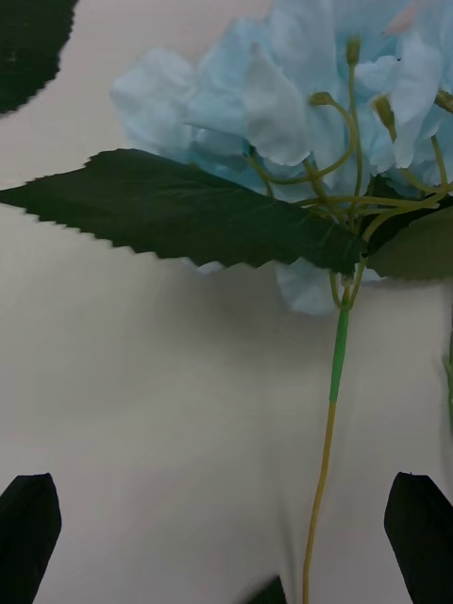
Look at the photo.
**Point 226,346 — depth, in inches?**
Approx. 7.5 in

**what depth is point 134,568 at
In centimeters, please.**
Approx. 18.7 cm

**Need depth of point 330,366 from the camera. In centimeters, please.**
Approx. 19.6 cm

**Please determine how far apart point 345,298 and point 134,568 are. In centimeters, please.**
Approx. 17.7 cm

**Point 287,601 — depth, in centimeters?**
Approx. 19.5 cm

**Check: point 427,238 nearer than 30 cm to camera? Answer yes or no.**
Yes

